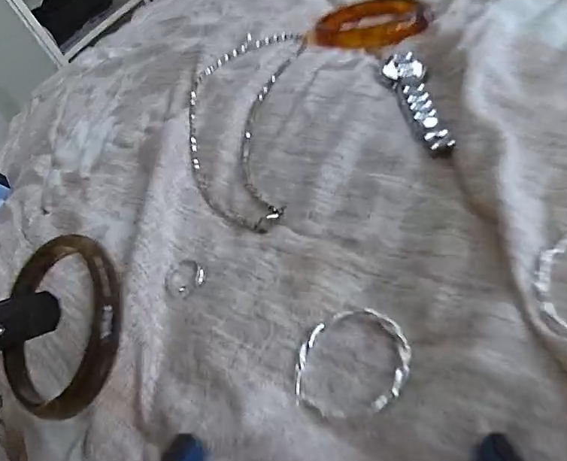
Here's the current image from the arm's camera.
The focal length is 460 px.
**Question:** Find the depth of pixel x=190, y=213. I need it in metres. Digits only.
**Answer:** 0.234

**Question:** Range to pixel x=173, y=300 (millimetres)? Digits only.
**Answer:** 202

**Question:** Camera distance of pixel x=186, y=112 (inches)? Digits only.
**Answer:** 11.3

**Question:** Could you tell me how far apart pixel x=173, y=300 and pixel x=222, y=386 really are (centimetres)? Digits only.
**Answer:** 5.6

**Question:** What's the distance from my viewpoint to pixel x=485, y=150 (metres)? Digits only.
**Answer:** 0.156

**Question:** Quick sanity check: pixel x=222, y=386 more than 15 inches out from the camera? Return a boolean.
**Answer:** false

